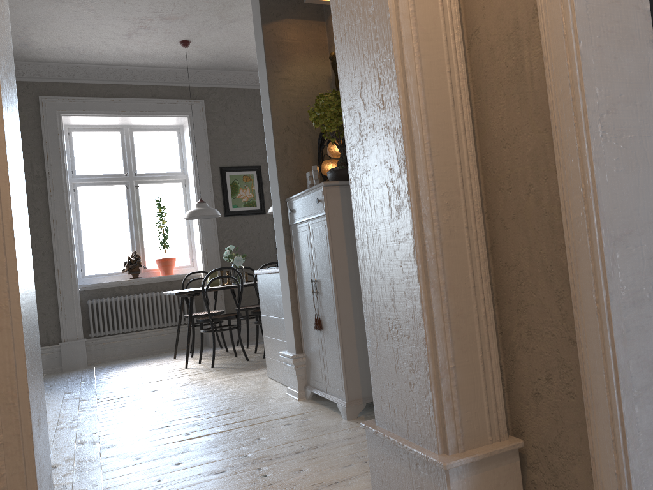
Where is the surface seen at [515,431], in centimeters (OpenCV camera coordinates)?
(47, 53, 161)

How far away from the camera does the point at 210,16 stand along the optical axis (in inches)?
212

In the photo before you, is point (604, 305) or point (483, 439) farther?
point (483, 439)

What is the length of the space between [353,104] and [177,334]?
484 cm

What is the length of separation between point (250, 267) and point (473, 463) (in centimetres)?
572

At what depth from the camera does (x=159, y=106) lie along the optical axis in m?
6.63

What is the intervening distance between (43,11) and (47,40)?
0.63m

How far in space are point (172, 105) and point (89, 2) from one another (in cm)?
187

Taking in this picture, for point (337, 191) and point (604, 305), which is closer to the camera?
point (604, 305)

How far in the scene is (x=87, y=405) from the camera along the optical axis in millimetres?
4132

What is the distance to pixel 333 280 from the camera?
3.07m

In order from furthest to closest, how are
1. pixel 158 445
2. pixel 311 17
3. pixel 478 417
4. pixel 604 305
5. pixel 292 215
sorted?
pixel 311 17 → pixel 292 215 → pixel 158 445 → pixel 478 417 → pixel 604 305

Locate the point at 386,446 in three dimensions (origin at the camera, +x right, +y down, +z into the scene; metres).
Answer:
(0.11, 0.63, 1.75)

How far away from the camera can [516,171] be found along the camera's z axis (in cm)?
151

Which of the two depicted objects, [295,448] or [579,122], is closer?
[579,122]

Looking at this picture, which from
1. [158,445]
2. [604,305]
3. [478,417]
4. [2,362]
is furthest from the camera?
[158,445]

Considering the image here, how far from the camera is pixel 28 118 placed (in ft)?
19.9

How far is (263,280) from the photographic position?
171 inches

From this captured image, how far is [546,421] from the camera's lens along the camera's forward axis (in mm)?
1492

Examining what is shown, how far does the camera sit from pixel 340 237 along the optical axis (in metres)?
3.10

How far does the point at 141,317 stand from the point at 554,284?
5.99 meters

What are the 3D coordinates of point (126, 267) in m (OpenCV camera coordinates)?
(-2.61, 0.26, 6.57)

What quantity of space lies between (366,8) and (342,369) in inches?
77.0
